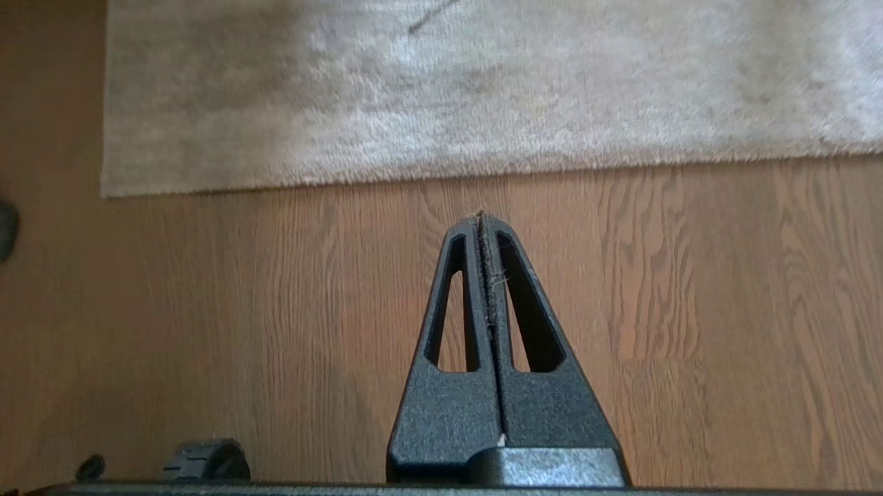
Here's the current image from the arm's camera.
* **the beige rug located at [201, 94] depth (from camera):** 0.668 m.
